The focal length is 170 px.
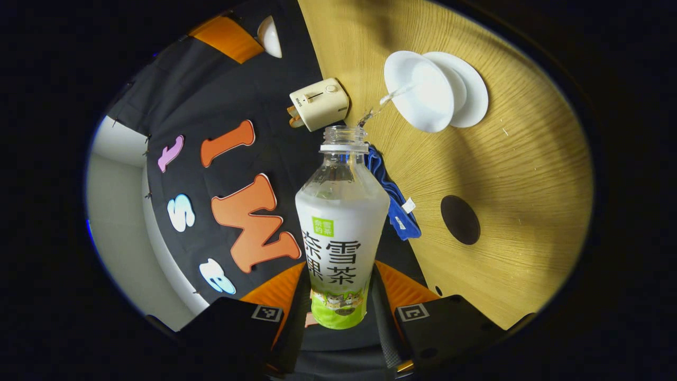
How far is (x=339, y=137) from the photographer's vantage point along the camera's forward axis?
0.288 feet

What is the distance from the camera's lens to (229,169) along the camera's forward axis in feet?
2.020

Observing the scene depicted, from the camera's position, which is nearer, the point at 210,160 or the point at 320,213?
the point at 320,213

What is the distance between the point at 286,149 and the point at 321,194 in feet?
2.012

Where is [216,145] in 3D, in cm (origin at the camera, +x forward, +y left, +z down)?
(61.7, 57.1, -25.8)

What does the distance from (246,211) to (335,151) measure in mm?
614

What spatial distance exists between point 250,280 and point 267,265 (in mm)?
157

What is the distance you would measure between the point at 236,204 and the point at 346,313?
2.090 ft

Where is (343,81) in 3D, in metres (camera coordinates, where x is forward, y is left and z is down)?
(0.381, -0.016, -0.359)

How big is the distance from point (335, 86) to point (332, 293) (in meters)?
0.514

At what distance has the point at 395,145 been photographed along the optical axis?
32.4cm

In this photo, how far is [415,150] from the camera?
0.832 ft

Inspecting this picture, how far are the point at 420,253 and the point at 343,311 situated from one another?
48.9cm

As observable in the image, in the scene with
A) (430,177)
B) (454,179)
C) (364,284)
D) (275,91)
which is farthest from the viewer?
(275,91)

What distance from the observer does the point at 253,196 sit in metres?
0.588

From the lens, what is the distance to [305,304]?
8.3 centimetres

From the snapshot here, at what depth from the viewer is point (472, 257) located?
20.7cm

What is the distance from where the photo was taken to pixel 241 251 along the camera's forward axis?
1.889 feet

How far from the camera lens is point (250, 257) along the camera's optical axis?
572 mm

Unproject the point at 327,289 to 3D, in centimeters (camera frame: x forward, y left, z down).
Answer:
(9.5, 0.7, 7.2)

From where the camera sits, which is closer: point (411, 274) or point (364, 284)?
point (364, 284)

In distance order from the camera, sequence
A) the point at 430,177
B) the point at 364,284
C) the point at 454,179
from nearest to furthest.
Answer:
the point at 364,284, the point at 454,179, the point at 430,177
